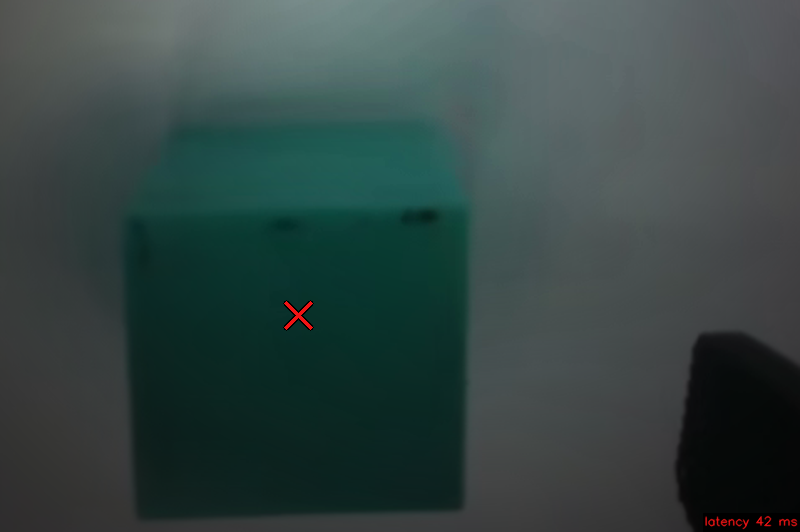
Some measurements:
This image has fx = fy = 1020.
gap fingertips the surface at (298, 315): 13 millimeters
